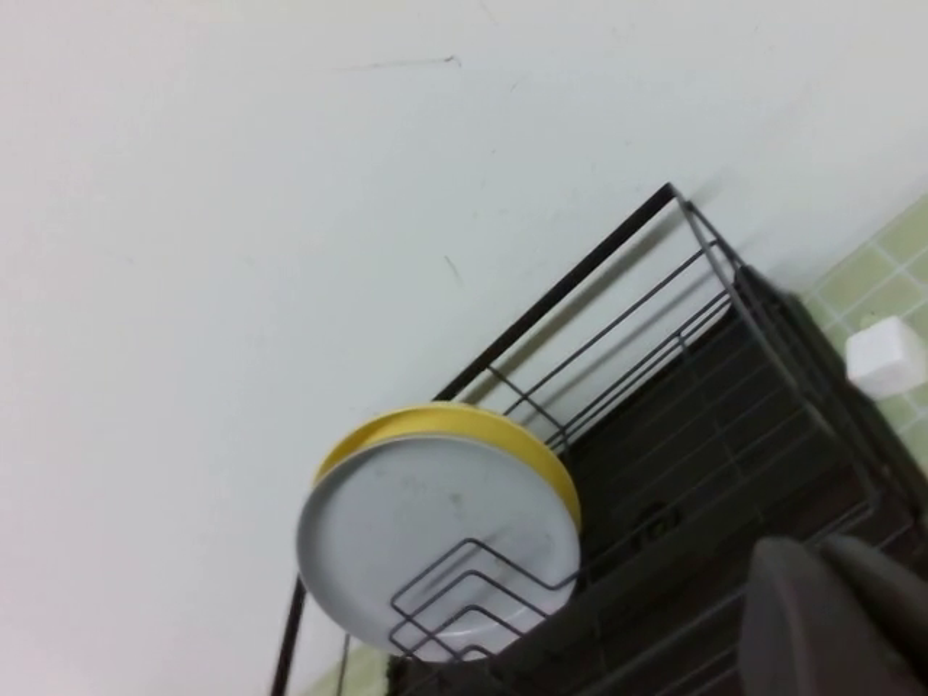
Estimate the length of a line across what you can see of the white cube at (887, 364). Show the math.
Real span: about 4.5 cm
Edges: (869, 328), (901, 392)
Span in pixels = sqrt((901 - 869)^2 + (392 - 328)^2) = 72 px
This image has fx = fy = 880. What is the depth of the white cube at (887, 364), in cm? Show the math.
Distance from the camera = focal length * real span / span in pixels = 880 * 4.5 / 72 = 55.0 cm
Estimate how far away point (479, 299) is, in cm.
71.5
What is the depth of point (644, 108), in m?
0.628
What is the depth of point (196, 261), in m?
0.705
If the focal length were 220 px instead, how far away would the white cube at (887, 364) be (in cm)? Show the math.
Distance from the camera = focal length * real span / span in pixels = 220 * 4.5 / 72 = 13.8 cm
